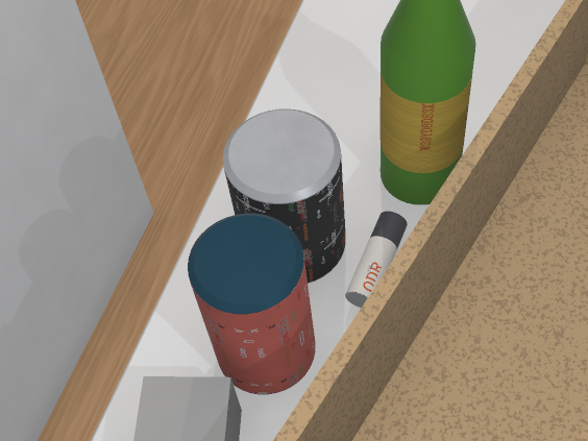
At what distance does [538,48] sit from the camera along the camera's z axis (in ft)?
1.958

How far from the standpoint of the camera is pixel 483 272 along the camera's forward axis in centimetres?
64.2

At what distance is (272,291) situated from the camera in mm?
511

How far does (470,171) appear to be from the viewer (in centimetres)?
54.7

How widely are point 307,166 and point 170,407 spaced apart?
0.166 meters

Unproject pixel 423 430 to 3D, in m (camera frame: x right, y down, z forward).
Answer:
(0.082, 0.133, 0.584)

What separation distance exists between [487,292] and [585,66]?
0.747ft

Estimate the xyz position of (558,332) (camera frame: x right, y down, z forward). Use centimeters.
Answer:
(17.7, 7.5, 61.3)

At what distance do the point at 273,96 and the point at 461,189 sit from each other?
249 mm

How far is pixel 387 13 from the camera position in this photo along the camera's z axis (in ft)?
2.595

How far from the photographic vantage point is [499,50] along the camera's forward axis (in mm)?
758

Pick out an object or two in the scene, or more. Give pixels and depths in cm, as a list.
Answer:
- battery [376,256]: 63.5 cm
- block [187,427]: 54.5 cm
- can [254,301]: 50.8 cm

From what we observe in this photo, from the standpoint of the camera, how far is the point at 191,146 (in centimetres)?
154.7

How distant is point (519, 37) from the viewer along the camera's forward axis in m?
0.765

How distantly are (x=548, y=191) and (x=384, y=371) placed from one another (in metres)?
0.201
